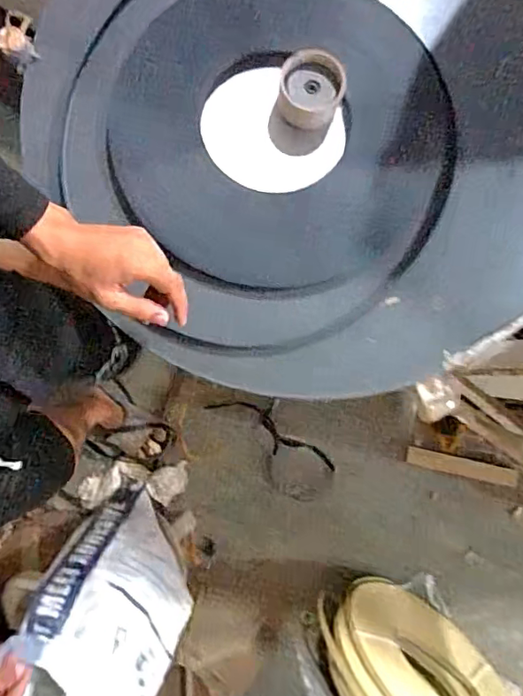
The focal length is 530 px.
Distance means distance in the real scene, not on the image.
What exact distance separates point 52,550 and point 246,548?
51.8cm

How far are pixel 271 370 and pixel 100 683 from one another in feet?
2.578

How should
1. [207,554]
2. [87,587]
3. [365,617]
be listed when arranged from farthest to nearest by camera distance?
[207,554], [365,617], [87,587]

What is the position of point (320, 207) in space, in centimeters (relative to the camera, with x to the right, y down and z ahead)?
(7.8, -19.0, 69.9)

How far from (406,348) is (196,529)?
1.038 m

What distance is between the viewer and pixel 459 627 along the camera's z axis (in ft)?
5.037

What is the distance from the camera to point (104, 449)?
1.495 metres

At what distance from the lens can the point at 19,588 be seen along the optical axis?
1.389m

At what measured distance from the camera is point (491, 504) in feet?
5.137

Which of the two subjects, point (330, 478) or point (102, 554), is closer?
point (102, 554)

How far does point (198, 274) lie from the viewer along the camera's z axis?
2.251 feet

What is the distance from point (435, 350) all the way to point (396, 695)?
0.922 meters

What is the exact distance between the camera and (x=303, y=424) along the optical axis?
1.557 meters

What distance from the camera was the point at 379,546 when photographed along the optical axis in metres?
1.534

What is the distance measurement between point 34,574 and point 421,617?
0.995 m

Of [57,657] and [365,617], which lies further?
[365,617]

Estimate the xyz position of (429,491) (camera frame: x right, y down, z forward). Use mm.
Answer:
(449, 377, 1546)

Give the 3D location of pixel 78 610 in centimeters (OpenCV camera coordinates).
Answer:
(-37.5, 52.4, 112.7)

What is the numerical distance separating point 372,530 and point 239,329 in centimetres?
105.3

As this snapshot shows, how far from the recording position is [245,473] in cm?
156.4

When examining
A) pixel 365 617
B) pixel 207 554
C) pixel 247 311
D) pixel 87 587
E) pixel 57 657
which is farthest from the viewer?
pixel 207 554

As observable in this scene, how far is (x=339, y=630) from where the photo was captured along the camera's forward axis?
132.8 cm

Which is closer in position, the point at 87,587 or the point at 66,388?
the point at 87,587
